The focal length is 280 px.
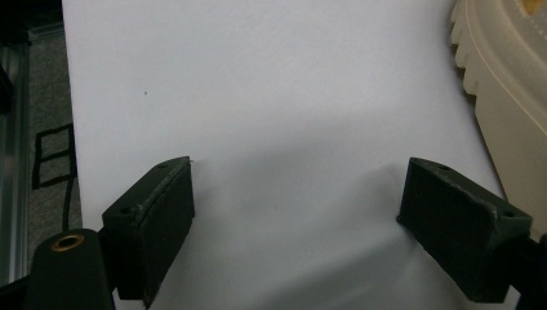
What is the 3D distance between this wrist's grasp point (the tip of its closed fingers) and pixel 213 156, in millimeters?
35

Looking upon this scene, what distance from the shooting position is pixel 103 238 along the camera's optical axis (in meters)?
0.062

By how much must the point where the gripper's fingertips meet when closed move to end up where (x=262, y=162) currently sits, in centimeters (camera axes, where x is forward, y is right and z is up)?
(0.2, -1.4, 0.5)

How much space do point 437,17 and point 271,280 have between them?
0.530 feet

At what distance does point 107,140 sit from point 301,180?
0.084 m

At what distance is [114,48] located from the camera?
0.473ft

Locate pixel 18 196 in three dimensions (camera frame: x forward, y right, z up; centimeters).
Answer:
(76.8, -70.5, -11.5)

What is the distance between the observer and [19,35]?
1050 millimetres

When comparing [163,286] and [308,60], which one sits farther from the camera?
[308,60]

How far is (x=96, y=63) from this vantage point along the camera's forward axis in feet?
0.458

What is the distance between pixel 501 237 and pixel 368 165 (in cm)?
5.6

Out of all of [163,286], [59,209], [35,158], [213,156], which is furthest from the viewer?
[35,158]

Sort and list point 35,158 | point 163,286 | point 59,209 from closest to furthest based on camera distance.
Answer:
point 163,286 < point 59,209 < point 35,158

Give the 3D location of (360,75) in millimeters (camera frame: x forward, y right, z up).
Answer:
(136, 42, 39)

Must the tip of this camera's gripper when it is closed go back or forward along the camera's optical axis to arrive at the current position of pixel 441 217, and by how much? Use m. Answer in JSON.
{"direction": "back", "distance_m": 0.038}

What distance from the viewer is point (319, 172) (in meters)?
0.113

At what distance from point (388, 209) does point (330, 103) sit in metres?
0.052

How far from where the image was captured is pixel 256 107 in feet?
0.417

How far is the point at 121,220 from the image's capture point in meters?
0.060

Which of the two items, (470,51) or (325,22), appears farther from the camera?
(325,22)

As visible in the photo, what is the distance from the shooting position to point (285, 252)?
0.100m

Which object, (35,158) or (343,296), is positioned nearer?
(343,296)

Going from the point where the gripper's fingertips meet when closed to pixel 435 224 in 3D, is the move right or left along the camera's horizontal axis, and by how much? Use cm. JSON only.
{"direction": "right", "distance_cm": 3.5}

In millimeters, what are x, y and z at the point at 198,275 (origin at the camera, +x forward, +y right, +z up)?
(96, -26, -42)

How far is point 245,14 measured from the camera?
0.155 meters

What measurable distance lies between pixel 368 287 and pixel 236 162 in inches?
2.62

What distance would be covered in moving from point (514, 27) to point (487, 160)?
0.053 meters
